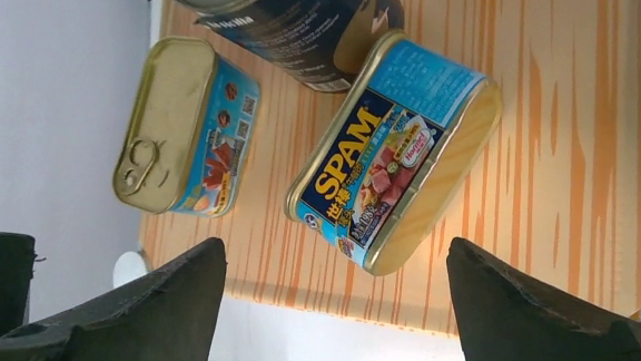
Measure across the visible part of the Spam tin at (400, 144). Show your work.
Real size ~ 8.9 cm
Edge pixels: (339, 247), (450, 61)
Apparent size = sqrt((450 - 339)**2 + (247 - 61)**2) = 217 px
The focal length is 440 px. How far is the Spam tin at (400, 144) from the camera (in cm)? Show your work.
Depth = focal length * real size / apparent size = 440 * 8.9 / 217 = 18.0 cm
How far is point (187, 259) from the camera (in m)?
0.118
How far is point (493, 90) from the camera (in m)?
0.177
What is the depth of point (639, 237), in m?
0.173
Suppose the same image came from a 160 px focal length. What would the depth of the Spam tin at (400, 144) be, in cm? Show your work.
Depth = focal length * real size / apparent size = 160 * 8.9 / 217 = 6.6 cm
